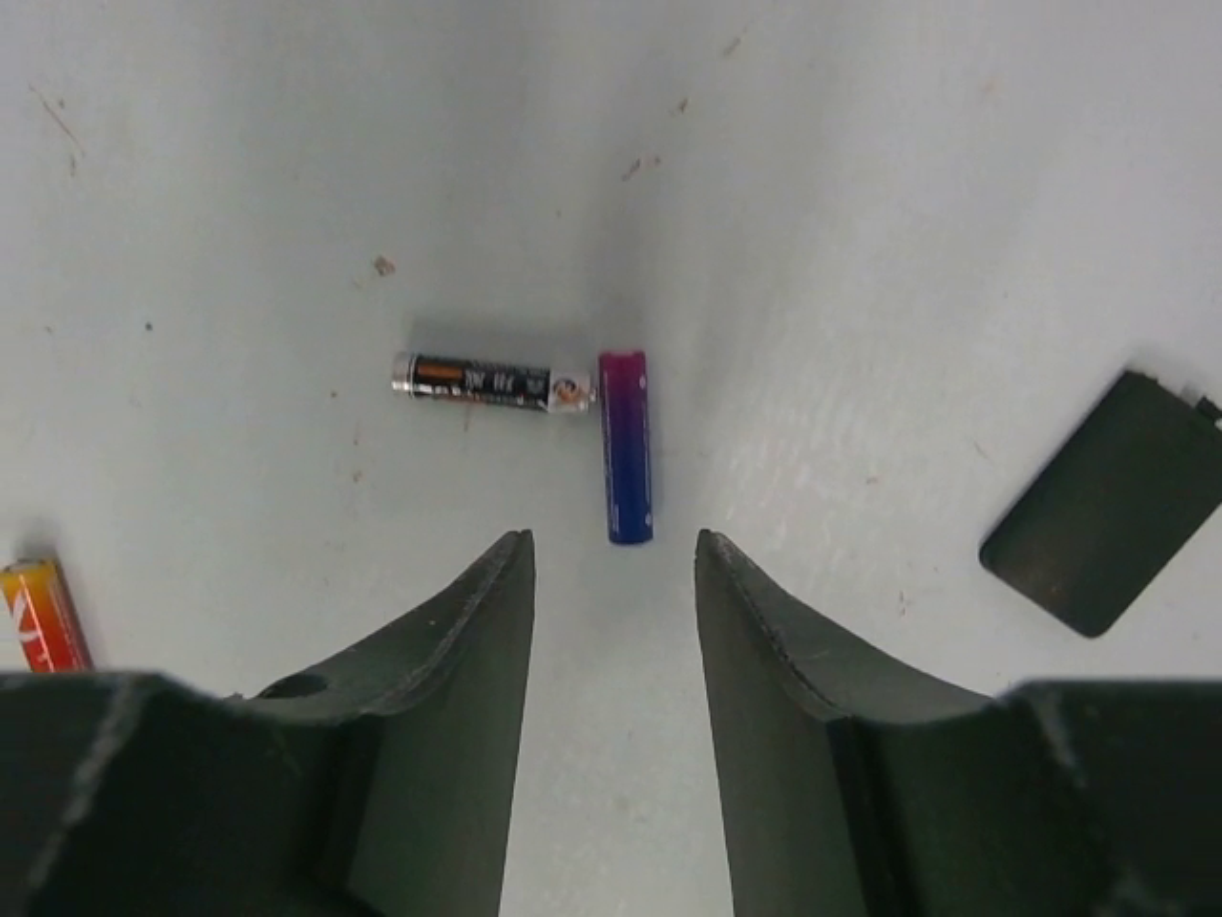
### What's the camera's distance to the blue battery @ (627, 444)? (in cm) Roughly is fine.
Approximately 16 centimetres.

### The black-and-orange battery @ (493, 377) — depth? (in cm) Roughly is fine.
Approximately 16 centimetres.

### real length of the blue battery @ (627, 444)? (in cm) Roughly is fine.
Approximately 4 centimetres.

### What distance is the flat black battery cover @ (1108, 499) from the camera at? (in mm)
172 millimetres or so.

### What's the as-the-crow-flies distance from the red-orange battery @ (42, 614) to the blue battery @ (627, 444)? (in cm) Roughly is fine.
Close to 14 centimetres.

